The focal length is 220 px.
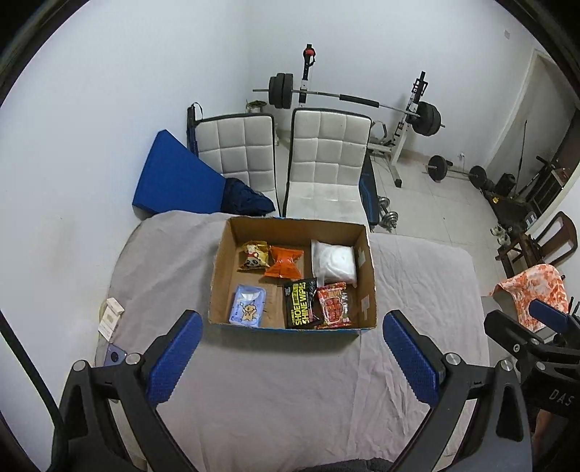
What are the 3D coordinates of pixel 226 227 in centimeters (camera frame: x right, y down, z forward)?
(-15.0, -4.1, 49.2)

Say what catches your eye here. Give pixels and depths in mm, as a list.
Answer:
- purple phone (115, 354): 380 mm
- bench (290, 381): 411 mm
- orange crinkled snack bag (285, 261): 511 mm
- blue mat (178, 182): 704 mm
- barbell rack (348, 98): 1446 mm
- small white carton (111, 316): 411 mm

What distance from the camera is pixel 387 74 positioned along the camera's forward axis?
1404mm

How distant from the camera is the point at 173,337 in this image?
0.082 m

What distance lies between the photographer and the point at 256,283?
531 mm

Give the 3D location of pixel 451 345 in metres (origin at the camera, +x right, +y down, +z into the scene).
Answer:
(0.442, 0.276, 0.448)

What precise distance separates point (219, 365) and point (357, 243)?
0.446 meters

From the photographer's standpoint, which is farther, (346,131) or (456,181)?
(456,181)

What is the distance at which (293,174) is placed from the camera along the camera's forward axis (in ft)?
3.738

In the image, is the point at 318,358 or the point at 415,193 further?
the point at 415,193

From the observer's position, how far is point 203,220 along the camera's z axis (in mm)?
611

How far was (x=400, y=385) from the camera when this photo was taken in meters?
0.402

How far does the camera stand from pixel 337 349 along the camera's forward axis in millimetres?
455

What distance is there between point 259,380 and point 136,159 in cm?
71.1

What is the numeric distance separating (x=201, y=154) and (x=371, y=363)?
1029mm

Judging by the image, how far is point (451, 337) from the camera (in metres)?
0.461

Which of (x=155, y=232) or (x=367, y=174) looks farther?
(x=367, y=174)

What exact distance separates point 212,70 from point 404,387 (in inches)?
59.16
